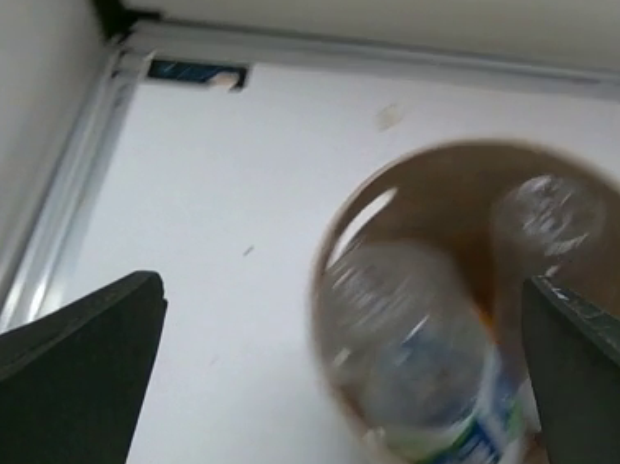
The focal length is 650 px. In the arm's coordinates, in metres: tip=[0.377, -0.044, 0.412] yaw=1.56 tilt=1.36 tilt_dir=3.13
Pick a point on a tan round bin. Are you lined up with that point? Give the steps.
Tan round bin: at (442, 192)
Going straight down, the gripper lands at: (341, 417)
Offset right in the image ≈ 0.057 m
Offset up in the image ≈ 0.138 m
Image right, in the arm's axes = (cos(yaw), sin(yaw)) = (cos(1.56), sin(1.56)) = (0.011, 1.000)
Image up, in the arm's axes = (-sin(yaw), cos(yaw)) = (-1.000, 0.011)
Move = offset right * image right + offset up * image up = 0.057 * (0.011, 1.000) + 0.138 * (-1.000, 0.011) = (-0.137, 0.059) m
New position = tip + move = (0.377, -0.044) + (-0.137, 0.059) = (0.240, 0.015) m
Distance to move = sqrt((-0.137)^2 + 0.059^2) = 0.149 m
Lined up (within 0.02 m)? 0.149 >= 0.02, so no
